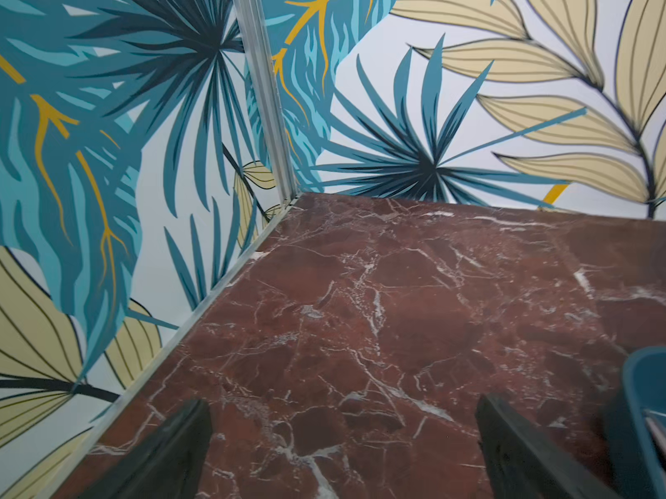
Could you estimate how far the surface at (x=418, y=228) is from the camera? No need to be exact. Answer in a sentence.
The camera sees the surface at (x=418, y=228) at a depth of 18 inches.
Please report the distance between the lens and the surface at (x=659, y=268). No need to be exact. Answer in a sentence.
The estimated depth of the surface at (x=659, y=268) from the camera is 14 inches.
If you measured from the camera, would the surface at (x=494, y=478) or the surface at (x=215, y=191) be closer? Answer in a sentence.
Between the surface at (x=494, y=478) and the surface at (x=215, y=191), the one closer to the camera is the surface at (x=494, y=478).
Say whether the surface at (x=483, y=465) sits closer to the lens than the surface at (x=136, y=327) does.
Yes.
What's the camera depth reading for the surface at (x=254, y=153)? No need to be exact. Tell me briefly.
The depth of the surface at (x=254, y=153) is 21 inches.
